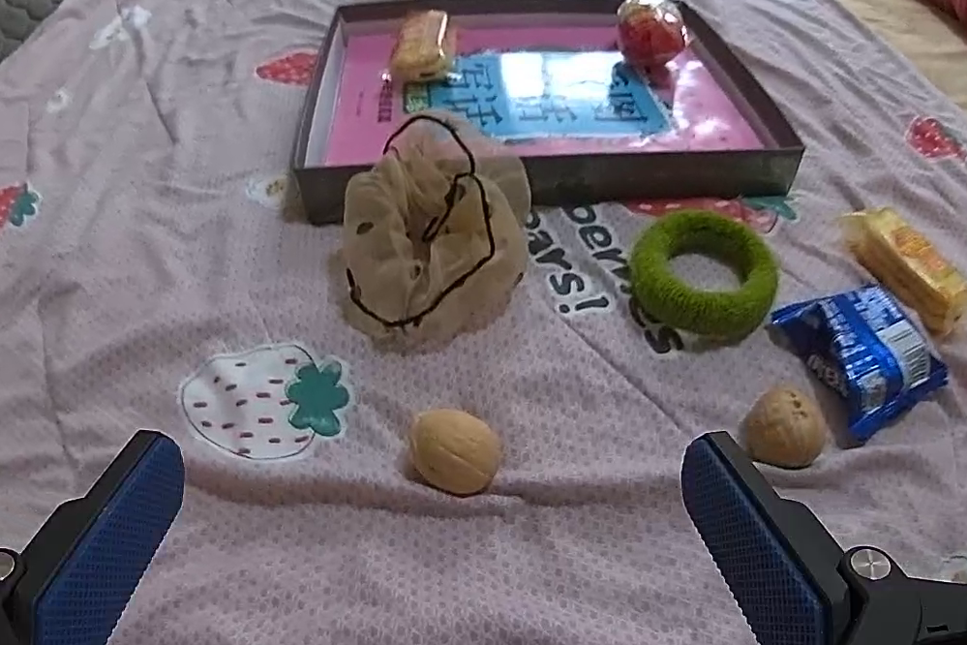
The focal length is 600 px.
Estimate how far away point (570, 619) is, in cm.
16.6
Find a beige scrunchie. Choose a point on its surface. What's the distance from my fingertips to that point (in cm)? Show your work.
Where the fingertips would meet: at (437, 418), depth ≈ 13.1 cm
Beige scrunchie: at (434, 244), depth ≈ 27.3 cm
Ahead = object depth − fingertip depth = 27.3 − 13.1 = 14.2 cm
Right of the fingertips ≈ -0.2 cm
Down from the fingertips ≈ -4.3 cm
Total distance = √(ahead² + right² + down²) = √(14.2² + (-0.2)² + (-4.3)²) = 14.8 cm
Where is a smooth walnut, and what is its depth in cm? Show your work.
Pixel: (455, 452)
Edges: (409, 432), (497, 470)
Size in pixels = √((497 − 409)² + (470 − 432)²) = 96 px
True size ≈ 3.4 cm
Distance = focal length × true size ÷ size in pixels = 600 × 3.4 ÷ 96 = 21.2 cm
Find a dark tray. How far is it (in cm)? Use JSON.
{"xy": [545, 181], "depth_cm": 32.0}
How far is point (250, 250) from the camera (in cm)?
30.8
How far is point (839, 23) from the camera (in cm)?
50.4
